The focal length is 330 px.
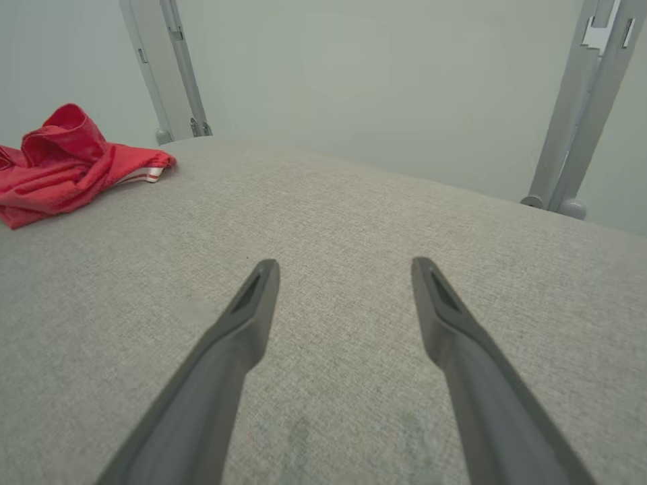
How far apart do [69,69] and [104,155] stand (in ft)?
1.944

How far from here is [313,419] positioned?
5.51 inches

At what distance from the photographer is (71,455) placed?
14.2 cm

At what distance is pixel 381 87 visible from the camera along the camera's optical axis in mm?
597

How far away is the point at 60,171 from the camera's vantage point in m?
0.335

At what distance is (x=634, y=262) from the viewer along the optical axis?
0.211 metres

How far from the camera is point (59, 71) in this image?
0.731 metres

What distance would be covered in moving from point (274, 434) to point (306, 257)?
11.7 cm

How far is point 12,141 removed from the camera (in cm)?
71.3

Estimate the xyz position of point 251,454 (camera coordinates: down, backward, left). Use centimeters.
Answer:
(8.5, -13.3, 2.9)

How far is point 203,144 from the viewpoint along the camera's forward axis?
48.3 centimetres

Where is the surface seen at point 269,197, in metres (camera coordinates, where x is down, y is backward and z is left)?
(-0.042, -0.313, 0.050)

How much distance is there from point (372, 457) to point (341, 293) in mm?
89

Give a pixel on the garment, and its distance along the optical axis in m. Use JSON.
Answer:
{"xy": [60, 165], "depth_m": 0.334}

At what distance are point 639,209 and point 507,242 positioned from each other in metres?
0.372

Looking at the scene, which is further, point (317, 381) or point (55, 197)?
point (55, 197)

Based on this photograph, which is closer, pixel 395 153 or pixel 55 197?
pixel 55 197

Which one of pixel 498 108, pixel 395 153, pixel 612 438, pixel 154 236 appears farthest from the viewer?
pixel 395 153
